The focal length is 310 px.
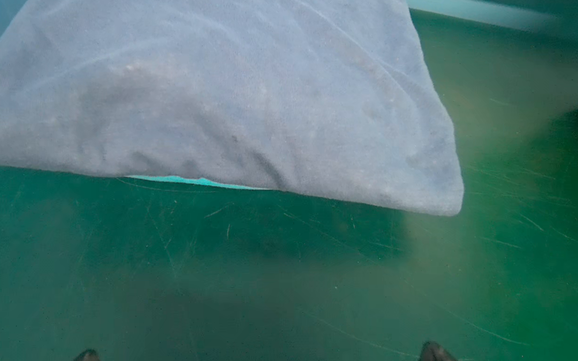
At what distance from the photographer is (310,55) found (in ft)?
0.522

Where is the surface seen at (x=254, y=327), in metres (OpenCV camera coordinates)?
(-0.017, 0.064, 0.153)

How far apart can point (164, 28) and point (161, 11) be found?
1.5cm

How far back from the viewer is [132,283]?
156 mm

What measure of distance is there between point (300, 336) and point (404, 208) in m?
0.076

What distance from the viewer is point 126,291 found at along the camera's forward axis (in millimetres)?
153

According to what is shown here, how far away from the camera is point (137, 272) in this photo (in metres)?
0.158

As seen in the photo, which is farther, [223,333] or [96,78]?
[223,333]

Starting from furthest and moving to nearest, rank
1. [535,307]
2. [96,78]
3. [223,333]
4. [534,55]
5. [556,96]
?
[534,55] > [556,96] > [535,307] > [223,333] > [96,78]

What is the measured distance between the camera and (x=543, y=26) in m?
0.349

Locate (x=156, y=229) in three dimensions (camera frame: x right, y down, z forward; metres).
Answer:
(-0.074, 0.025, 0.170)

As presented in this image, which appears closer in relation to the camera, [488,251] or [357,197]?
[357,197]

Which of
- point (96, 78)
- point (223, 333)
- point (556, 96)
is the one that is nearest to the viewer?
point (96, 78)

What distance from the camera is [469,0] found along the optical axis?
0.340 meters

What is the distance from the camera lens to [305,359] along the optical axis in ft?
0.490

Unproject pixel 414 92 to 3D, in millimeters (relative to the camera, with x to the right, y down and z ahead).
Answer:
(68, -46, 177)

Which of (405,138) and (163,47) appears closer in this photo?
(163,47)

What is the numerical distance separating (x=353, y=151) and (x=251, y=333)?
9.3cm

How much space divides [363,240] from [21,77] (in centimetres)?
18.3

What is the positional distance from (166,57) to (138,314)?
0.368 ft

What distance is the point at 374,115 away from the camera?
0.524 ft

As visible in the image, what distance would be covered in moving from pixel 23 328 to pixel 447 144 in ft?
0.729

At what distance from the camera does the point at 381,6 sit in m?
0.208
